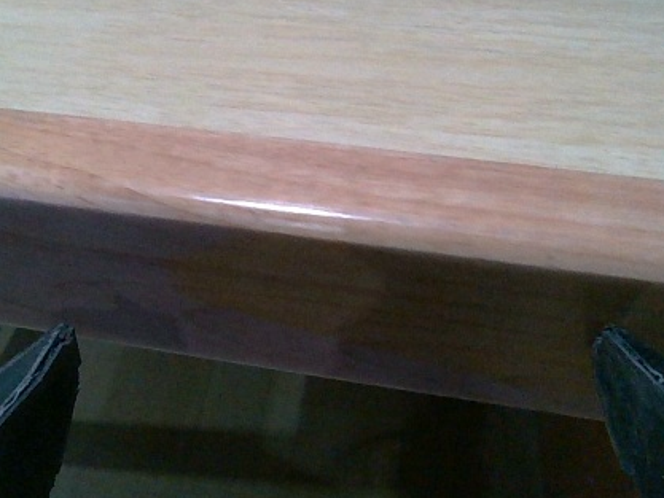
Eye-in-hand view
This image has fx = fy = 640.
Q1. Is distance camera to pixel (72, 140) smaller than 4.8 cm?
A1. no

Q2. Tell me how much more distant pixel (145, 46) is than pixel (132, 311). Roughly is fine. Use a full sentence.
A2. The range offset of pixel (145, 46) beyond pixel (132, 311) is 4 cm.

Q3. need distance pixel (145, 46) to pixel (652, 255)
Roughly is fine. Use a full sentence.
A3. A straight line from pixel (145, 46) to pixel (652, 255) would be 13 cm long.

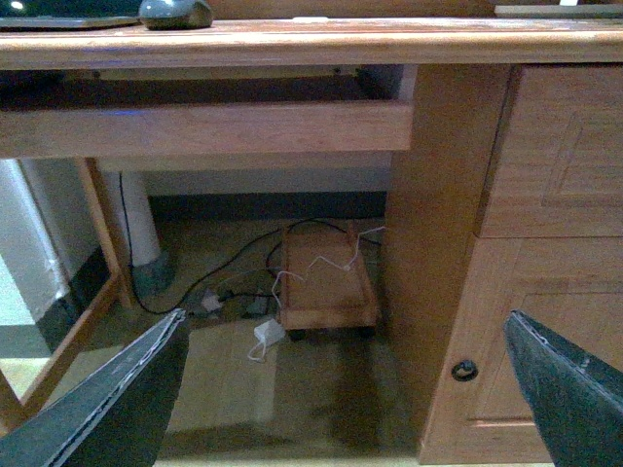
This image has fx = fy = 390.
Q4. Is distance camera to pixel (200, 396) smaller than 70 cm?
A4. no

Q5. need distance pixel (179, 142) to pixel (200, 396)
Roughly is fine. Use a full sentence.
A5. A straight line from pixel (179, 142) to pixel (200, 396) would be 74 cm long.

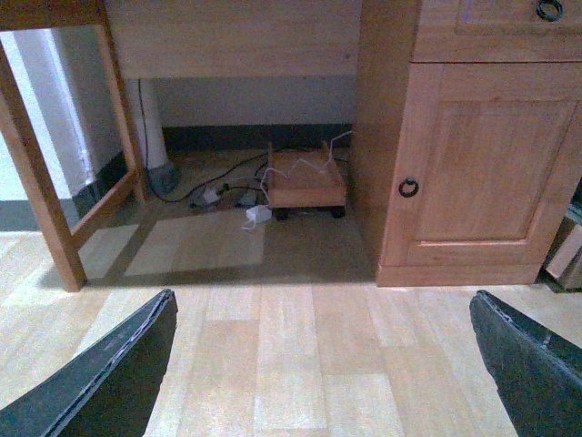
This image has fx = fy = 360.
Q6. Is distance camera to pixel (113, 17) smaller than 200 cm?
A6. yes

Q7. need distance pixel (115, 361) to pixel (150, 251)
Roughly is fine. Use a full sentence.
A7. A straight line from pixel (115, 361) to pixel (150, 251) would be 108 cm long.

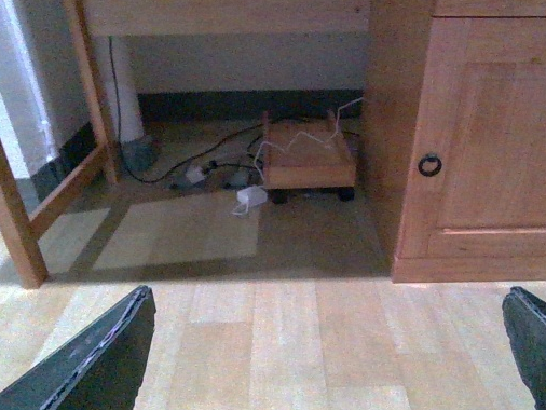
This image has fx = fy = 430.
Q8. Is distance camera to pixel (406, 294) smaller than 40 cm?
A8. no

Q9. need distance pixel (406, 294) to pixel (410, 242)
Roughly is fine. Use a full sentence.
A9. A straight line from pixel (406, 294) to pixel (410, 242) would be 11 cm long.

